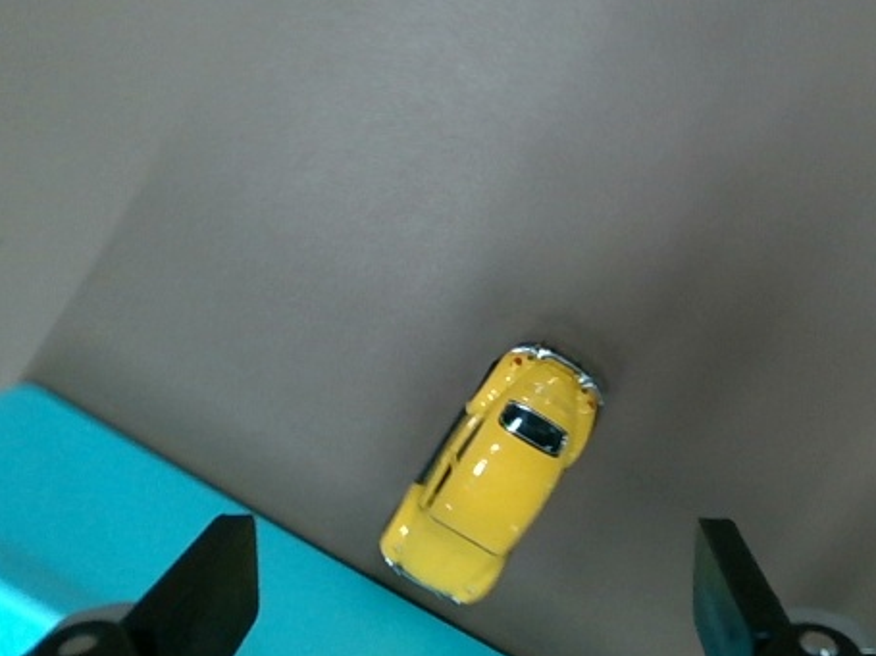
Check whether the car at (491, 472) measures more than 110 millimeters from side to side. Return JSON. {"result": false}
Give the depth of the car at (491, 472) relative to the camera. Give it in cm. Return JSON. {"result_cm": 26.8}
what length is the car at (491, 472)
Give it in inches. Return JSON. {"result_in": 4.1}
